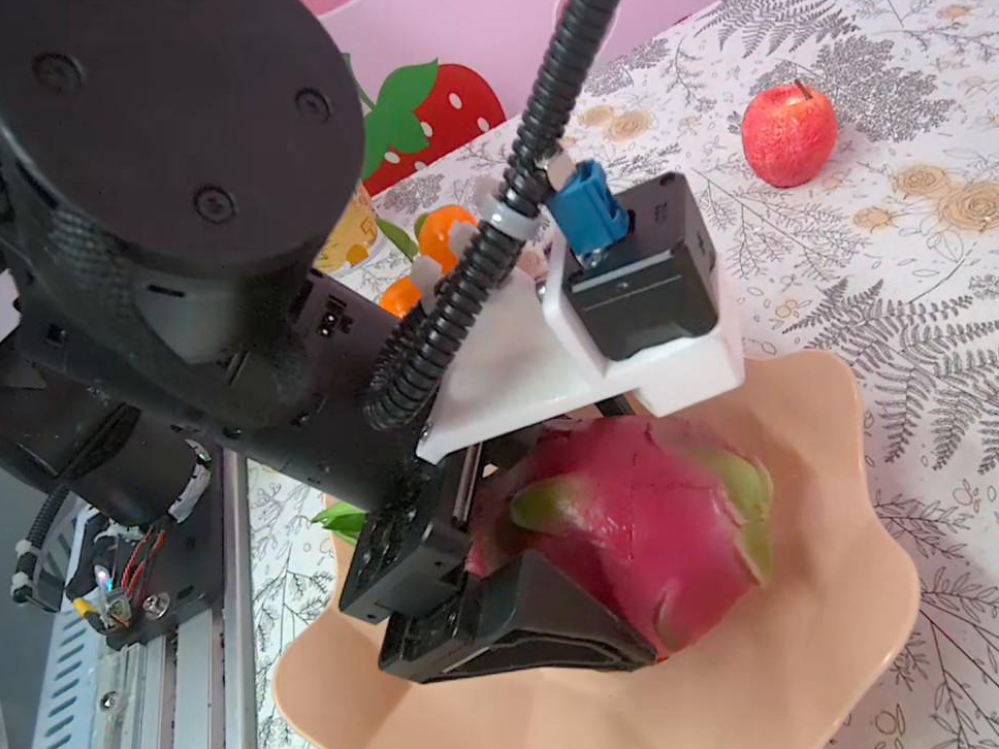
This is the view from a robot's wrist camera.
Operator: Taking the magenta dragon fruit at column 635, row 499 as the fixed target, in which direction, right or left, must the red-pink fruit at column 786, row 121 travel within the frame?
Robot: left
Operator: Relative to the red-pink fruit at column 786, row 121, is the magenta dragon fruit at column 635, row 499 closer to or farther from the camera?
Robot: closer
Operator: Do you think the red-pink fruit at column 786, row 121 is too wide for the gripper fingers if they open to 8.7 cm? Write 1 for yes and 0 for no.
Robot: 0
